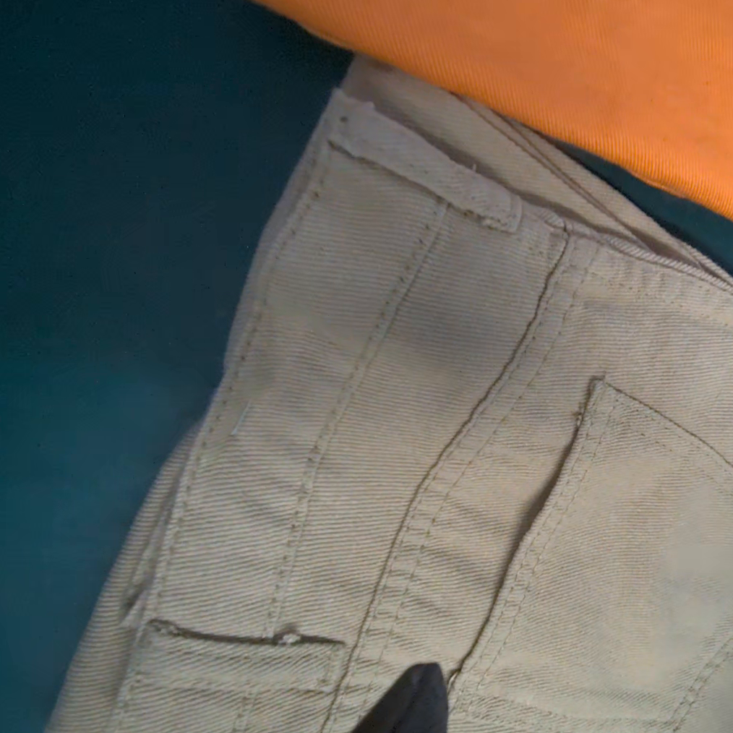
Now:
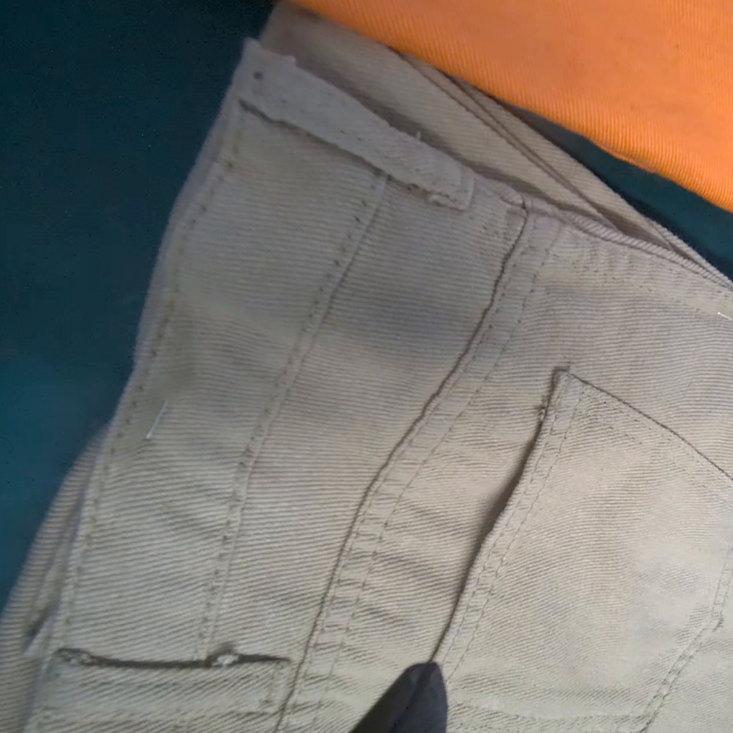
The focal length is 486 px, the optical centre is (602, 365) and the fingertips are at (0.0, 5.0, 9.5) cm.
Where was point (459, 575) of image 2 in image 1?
[499, 571]
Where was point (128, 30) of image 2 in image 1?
[232, 82]
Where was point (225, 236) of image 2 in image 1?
[310, 256]
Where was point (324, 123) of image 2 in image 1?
[396, 158]
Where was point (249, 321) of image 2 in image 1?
[323, 331]
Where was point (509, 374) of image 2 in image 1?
[550, 381]
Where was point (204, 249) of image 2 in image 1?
[291, 267]
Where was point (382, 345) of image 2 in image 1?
[437, 353]
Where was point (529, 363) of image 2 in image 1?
[568, 372]
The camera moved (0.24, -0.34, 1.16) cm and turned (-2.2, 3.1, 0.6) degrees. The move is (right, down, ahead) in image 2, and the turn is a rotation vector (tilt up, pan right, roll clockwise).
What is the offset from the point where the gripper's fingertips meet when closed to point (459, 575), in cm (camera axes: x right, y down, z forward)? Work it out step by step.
Same point in image 1: (499, 571)
Lens distortion: small
Without the rotation = (499, 571) rotated by (2.2, -3.1, -0.6) degrees = (475, 553)
Parallax in y = 553 - 575 = -22 px
Pixels from centre = 553 - 365 = 188 px
Depth = (focal length * move down - pixels from centre * move ahead) / parallax = (486 * (-0.34) - 188 * 1.16) / (-22) = (-165.24 - 218.08) / (-22) = -383.32 / (-22) = 17.4 cm
Right of the camera ~ -5.1 cm
Down from the camera ~ 7.0 cm
From the fingertips = (right, down, depth) - fingertips = (-5.1, 7.0, 17.4) - (0.0, 5.0, 9.5) = (-5.1, 2.0, 7.9) cm
Would the fingertips close on that exact spot? no
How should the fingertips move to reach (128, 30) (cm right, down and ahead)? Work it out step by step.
Same point in image 1: (232, 82)
Lens distortion: small
Without the rotation = (232, 82) rotated by (2.2, -3.1, -0.6) degrees = (175, 47)
Parallax in x = 175 - 128 = 47 px
Pixels from centre = 175 - 602 = -427 px
Depth = (focal length * move right - pixels from centre * move ahead) / parallax = (486 * 0.24 - (-427) * 1.16) / 47 = (116.64 - (-495.32)) / 47 = 611.96 / 47 = 13.0 cm
Right of the camera ~ -12.7 cm
Down from the camera ~ -8.4 cm
From the fingertips = (right, down, depth) - fingertips = (-12.7, -8.4, 13.0) - (0.0, 5.0, 9.5) = (-12.7, -13.4, 3.5) cm
Would the fingertips close on that exact spot? no
